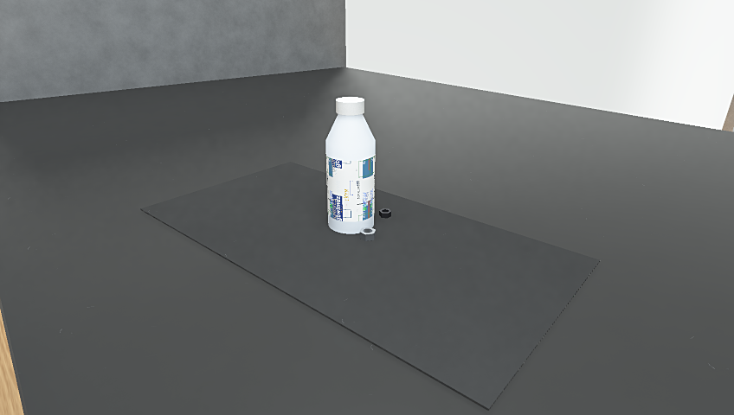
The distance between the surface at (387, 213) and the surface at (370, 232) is 50 millimetres.
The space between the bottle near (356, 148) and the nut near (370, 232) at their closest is 5 millimetres.
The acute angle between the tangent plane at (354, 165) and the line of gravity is 0°.
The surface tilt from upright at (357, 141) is 26°.
